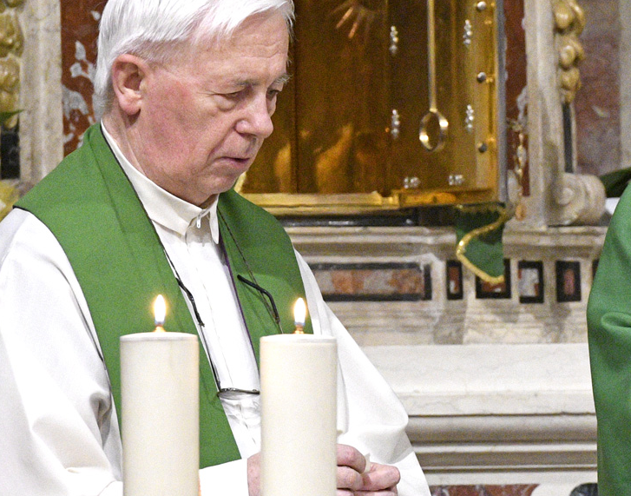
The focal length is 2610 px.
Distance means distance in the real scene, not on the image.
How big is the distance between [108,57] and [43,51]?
14.0ft

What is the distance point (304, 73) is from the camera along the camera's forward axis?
31.0 ft

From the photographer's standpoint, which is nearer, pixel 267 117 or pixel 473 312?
pixel 267 117

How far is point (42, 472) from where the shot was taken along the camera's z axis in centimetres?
380

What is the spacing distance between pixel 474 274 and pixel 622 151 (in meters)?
1.70

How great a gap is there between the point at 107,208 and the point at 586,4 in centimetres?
607

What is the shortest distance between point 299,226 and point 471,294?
632 millimetres

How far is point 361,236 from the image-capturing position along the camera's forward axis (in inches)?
350

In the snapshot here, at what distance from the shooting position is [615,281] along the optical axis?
472 centimetres

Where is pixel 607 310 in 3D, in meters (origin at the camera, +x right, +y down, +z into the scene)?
(0.52, 0.11, 4.67)

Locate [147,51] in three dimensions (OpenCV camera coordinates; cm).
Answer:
(-28, -33, 436)

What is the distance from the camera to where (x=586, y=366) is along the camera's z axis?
7.57 metres

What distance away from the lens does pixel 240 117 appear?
4389 mm

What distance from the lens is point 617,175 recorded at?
9.52 meters

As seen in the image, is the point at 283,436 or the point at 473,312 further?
the point at 473,312

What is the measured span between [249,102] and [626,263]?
80 centimetres

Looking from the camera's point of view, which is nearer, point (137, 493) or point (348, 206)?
point (137, 493)

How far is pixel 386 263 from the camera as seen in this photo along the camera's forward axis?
8973mm

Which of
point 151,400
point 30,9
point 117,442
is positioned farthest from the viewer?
point 30,9

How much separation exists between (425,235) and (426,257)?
0.26ft

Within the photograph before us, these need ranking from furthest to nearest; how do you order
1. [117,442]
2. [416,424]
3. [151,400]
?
[416,424], [117,442], [151,400]

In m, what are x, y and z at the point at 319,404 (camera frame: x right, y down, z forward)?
(0.00, 0.13, 2.12)

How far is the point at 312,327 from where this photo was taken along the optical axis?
16.4 ft
